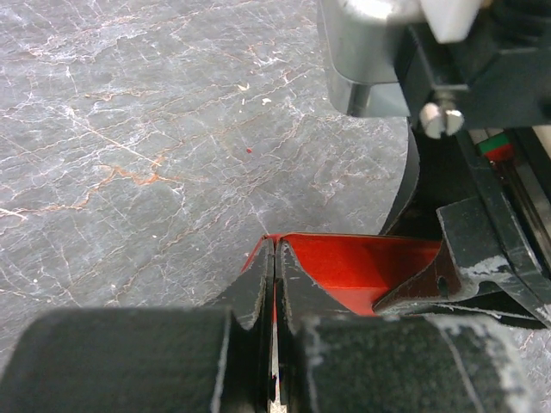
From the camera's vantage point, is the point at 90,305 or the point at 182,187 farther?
the point at 182,187

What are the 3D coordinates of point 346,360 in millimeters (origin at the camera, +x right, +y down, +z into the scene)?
(6, 14, 31)

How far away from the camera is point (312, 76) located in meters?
0.355

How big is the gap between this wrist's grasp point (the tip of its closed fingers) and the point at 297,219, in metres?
0.115

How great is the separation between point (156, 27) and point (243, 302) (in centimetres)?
32.6

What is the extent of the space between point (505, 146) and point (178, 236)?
7.59 inches

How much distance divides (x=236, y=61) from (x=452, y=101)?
1.014 ft

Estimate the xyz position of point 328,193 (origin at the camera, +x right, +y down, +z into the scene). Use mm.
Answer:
(40, -12, 285)

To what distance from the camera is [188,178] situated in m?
0.252

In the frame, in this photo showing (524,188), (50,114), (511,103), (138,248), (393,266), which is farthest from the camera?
(50,114)

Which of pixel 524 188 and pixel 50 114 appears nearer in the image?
pixel 524 188

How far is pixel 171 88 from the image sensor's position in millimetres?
290

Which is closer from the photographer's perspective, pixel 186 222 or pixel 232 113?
pixel 186 222

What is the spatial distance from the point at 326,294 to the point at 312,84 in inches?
11.82

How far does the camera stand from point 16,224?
202 mm

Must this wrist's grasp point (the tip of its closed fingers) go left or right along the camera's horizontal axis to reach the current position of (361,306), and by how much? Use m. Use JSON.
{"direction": "right", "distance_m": 0.045}

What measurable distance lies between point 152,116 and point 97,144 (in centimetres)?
4.8

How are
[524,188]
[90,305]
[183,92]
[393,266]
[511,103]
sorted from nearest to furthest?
[511,103]
[524,188]
[393,266]
[90,305]
[183,92]

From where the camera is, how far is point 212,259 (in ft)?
0.746

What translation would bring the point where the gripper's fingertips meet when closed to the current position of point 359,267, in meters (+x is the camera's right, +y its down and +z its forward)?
(0.041, 0.010, 0.016)

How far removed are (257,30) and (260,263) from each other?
32.8 cm

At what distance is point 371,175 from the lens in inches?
12.22

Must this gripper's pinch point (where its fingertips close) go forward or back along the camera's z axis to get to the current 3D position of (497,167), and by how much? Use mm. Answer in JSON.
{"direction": "back", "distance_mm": 58}

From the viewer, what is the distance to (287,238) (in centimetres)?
15.7

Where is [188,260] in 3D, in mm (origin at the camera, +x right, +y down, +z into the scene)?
(-61, 35, 222)

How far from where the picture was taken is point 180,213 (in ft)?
0.776

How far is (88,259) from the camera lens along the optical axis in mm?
204
